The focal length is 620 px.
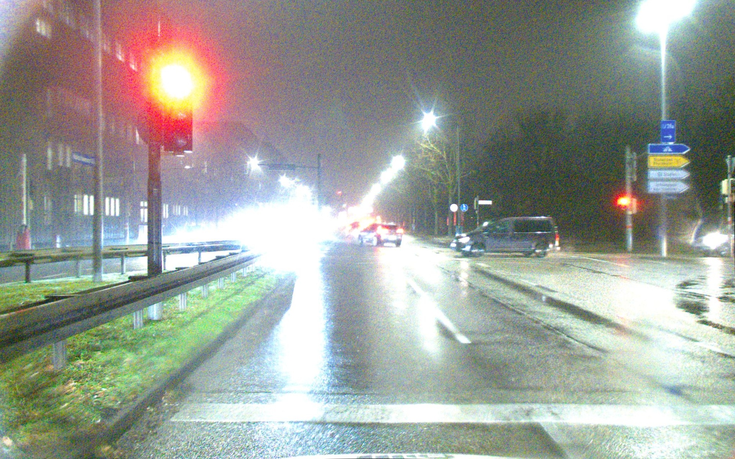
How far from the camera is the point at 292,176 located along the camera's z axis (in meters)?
41.8

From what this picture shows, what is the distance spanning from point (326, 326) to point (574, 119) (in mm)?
50568

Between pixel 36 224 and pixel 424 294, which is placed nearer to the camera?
pixel 424 294

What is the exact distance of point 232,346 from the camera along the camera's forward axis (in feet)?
25.5

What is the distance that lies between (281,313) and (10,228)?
39558mm

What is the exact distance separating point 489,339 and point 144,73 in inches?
232

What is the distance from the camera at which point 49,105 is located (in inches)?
1917

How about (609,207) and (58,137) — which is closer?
(58,137)

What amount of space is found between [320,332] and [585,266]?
1548 cm

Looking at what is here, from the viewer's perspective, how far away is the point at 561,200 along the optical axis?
61.2m

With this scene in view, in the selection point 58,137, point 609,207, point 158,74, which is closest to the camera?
point 158,74

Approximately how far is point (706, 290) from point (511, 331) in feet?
26.1

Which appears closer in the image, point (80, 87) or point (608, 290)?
point (608, 290)

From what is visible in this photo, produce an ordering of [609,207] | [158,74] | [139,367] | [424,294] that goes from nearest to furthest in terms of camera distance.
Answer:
1. [139,367]
2. [158,74]
3. [424,294]
4. [609,207]

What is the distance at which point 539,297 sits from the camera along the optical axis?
42.9 ft

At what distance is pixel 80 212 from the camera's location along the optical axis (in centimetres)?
5361

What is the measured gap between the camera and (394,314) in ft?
35.4

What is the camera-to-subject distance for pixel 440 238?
55.9 meters

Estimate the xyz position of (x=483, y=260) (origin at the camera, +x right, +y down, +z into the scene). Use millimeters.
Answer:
(4285, 1302, 24108)

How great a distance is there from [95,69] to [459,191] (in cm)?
4201

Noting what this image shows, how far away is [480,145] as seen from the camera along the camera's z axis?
5886 cm

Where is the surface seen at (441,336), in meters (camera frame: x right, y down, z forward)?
(0.95, 1.48, 8.68)

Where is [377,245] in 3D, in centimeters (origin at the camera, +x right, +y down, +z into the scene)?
(27, 125, 4074)
